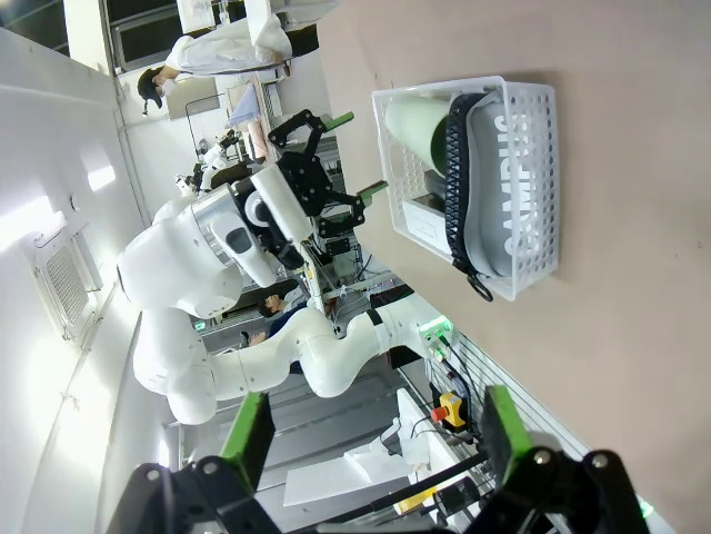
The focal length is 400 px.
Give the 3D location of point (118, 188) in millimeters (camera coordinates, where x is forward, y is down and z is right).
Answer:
(4192, -1046, -2880)

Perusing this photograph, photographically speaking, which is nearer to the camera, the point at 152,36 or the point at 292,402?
the point at 292,402

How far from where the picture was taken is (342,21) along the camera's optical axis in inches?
28.20

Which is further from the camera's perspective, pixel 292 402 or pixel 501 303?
pixel 292 402

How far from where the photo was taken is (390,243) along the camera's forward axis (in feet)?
2.855

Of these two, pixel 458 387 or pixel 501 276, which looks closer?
pixel 501 276

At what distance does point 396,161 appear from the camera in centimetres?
58.5

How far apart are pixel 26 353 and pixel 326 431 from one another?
2665 mm

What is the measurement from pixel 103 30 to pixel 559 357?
5.891 metres

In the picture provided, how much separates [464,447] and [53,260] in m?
2.804

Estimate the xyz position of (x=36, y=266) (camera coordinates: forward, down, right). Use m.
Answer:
(1.997, -0.056, -2.059)

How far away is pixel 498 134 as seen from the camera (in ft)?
1.168

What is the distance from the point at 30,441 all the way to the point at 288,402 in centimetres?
257.7

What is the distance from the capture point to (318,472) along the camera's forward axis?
48.49 inches

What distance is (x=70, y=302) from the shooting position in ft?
7.915

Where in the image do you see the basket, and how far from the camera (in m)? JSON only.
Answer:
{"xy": [543, 145], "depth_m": 0.341}

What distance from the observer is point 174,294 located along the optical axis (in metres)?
0.431

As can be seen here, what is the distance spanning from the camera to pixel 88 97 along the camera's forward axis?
3.396m
